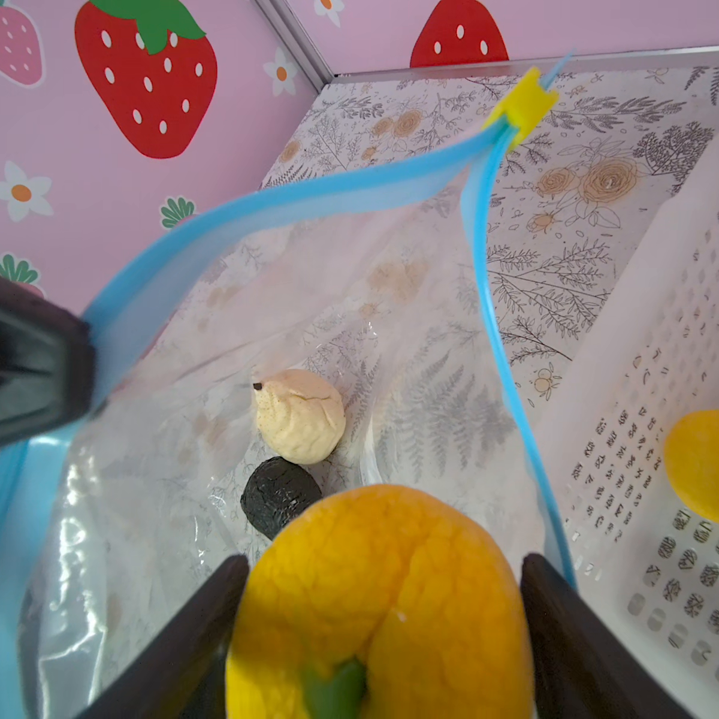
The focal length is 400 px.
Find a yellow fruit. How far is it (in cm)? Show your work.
Position in the image: (375, 598)
Endpoints: (241, 601), (522, 601)
Size in pixels = 522 - 241 = 281 px
Actual size ~ 5.4 cm
Depth = focal length * actual size / size in pixels = 400 * 5.4 / 281 = 7.7 cm
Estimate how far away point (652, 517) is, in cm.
21.8
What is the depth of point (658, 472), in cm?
21.8
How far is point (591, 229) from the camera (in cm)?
31.1
